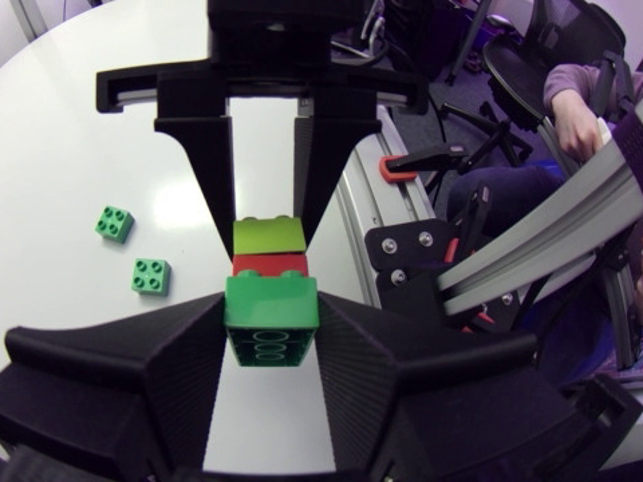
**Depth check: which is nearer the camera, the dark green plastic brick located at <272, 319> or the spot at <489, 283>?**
the dark green plastic brick located at <272, 319>

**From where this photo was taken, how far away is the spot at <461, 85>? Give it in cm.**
164.6 cm

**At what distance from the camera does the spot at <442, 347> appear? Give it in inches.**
1.8 in

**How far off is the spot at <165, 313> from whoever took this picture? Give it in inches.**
2.8 in

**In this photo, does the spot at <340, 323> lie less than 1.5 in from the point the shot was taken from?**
no

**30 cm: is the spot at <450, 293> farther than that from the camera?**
no

